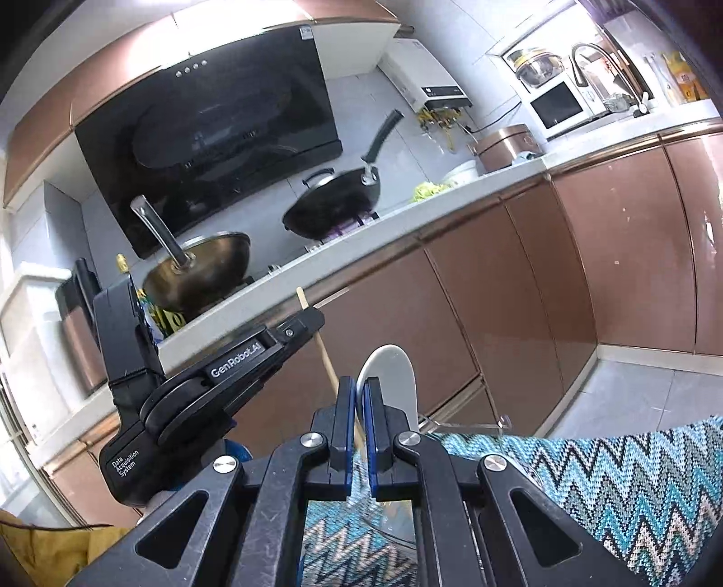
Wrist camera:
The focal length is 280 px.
Please tell me whether the surface at <177, 347> or the surface at <466, 253> is farther from the camera.

The surface at <466, 253>.

how far between the surface at <453, 314> and the surface at <210, 217>
Use cm. Roughly is fine.

91 cm.

I'd like to know how much farther the surface at <387, 190> is than the surface at <453, 353> from where the camera is. Use cm. Roughly is fine.

57 cm.

I'd like the distance from the camera to the surface at <453, 314>. Use cm. Roughly is fine.

54 cm.

Depth of the surface at <210, 217> from the viewer? Use cm. Roughly is fine.

91 cm.

I'd like to know the distance between the surface at <203, 214> and the surface at <453, 353>. Use cm. Roughly is fine.

94 cm.

does the surface at <203, 214> exceed 60 cm in distance from the camera
Return a boolean.

True

